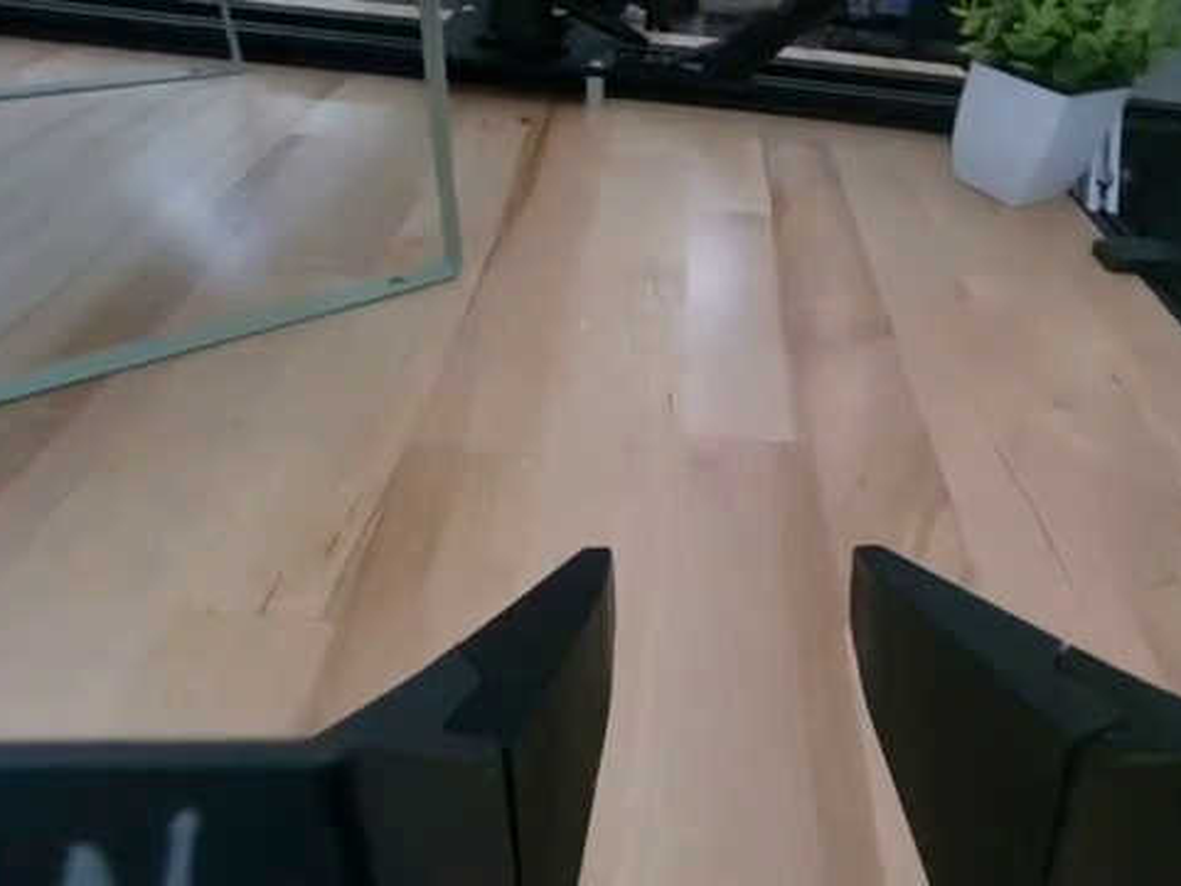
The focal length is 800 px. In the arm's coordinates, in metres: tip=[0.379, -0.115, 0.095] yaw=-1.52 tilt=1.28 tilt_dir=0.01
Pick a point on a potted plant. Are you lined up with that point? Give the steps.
Potted plant: pixel (1061, 52)
Where the gripper would land if lowered vertically: below the image
Gap right in the image ≈ 0.193 m
Gap up in the image ≈ 0.378 m
Image right, in the arm's axes = (cos(yaw), sin(yaw)) = (cos(-1.52), sin(-1.52)) = (0.051, -0.999)
Image up, in the arm's axes = (-sin(yaw), cos(yaw)) = (0.999, 0.051)
Move = gap right × image right + gap up × image up = 0.193 × (0.051, -0.999) + 0.378 × (0.999, 0.051) = (0.387, -0.174) m
Target = tip + move = (0.379, -0.115) + (0.387, -0.174) = (0.766, -0.289) m
Distance to move = √(0.387² + (-0.174)²) = 0.424 m
Lined up (within 0.02 m)? 0.424 ≥ 0.02, so no
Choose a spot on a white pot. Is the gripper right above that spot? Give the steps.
White pot: pixel (1029, 126)
Where the gripper would land if lowered vertically: below the image
Gap right in the image ≈ 0.193 m
Gap up in the image ≈ 0.382 m
Image right, in the arm's axes = (cos(yaw), sin(yaw)) = (cos(-1.52), sin(-1.52)) = (0.051, -0.999)
Image up, in the arm's axes = (-sin(yaw), cos(yaw)) = (0.999, 0.051)
Move = gap right × image right + gap up × image up = 0.193 × (0.051, -0.999) + 0.382 × (0.999, 0.051) = (0.391, -0.173) m
Target = tip + move = (0.379, -0.115) + (0.391, -0.173) = (0.770, -0.288) m
Distance to move = √(0.391² + (-0.173)²) = 0.428 m
Lined up (within 0.02 m)? 0.428 ≥ 0.02, so no
